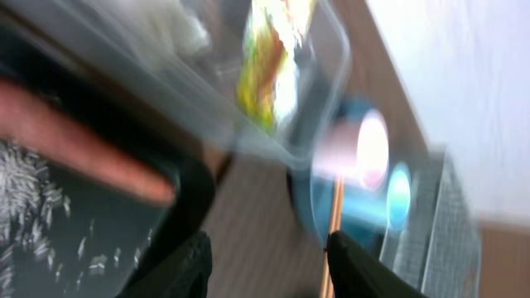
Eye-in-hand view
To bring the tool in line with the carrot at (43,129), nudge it left.
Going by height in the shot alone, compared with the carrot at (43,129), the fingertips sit lower.
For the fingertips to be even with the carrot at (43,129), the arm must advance 6.4 centimeters.
